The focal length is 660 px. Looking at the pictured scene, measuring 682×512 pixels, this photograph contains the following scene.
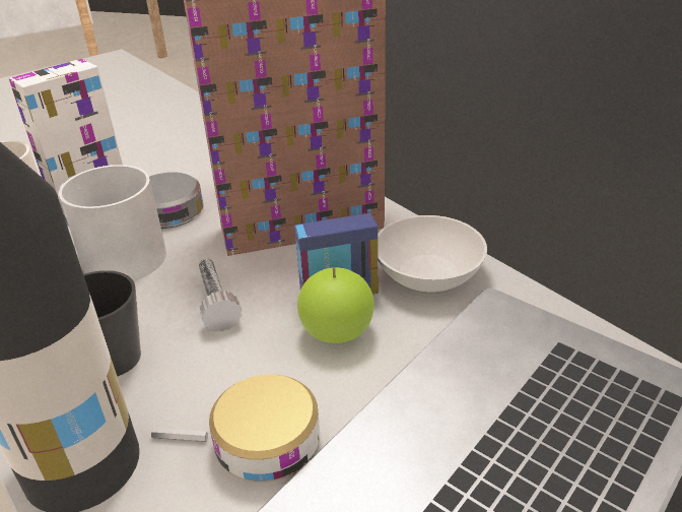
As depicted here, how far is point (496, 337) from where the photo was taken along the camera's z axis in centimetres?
60.5

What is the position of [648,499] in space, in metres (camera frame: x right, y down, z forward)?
(0.218, 0.173, 0.465)

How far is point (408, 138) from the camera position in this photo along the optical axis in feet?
3.471

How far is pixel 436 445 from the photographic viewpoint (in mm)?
510

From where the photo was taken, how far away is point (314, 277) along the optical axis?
0.607 meters

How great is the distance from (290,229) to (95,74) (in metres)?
0.284

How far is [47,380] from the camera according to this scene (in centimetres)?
41.7

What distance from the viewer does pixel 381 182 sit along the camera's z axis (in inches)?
29.31

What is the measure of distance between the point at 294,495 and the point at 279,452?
3.2 cm

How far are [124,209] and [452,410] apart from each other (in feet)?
1.240

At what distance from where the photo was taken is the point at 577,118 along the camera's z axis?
79.5 centimetres

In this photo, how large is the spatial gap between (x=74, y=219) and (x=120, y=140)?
0.364m

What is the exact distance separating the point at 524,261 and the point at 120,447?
0.653m

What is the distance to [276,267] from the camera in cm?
72.6

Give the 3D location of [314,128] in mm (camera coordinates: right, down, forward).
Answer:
(-28, -132, 686)

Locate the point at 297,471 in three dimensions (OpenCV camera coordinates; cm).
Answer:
(-3.2, 16.2, 49.7)

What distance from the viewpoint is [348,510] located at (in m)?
0.467

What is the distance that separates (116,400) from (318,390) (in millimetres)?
173
